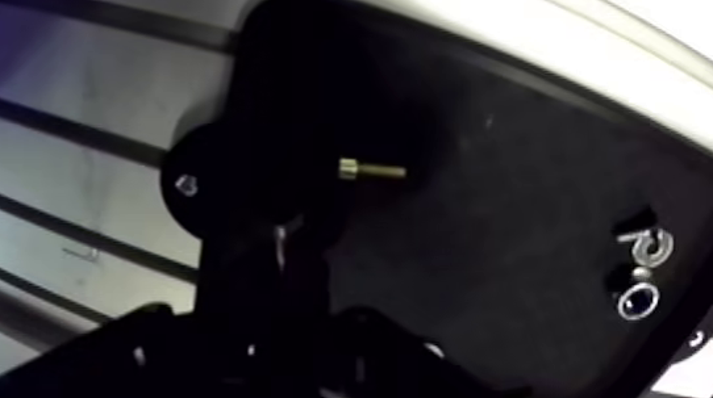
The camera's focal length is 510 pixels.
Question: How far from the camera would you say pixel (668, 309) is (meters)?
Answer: Roughly 0.184 meters.

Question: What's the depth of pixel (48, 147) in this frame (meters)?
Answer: Roughly 0.182 meters from the viewpoint.

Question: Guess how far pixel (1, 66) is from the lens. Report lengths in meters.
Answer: The depth is 0.166 meters.

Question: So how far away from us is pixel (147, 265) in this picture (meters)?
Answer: Pixel (147, 265) sits about 0.206 meters away.

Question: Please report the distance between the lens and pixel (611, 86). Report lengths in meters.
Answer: About 0.148 meters.

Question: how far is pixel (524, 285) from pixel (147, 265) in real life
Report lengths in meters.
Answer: Just about 0.157 meters.

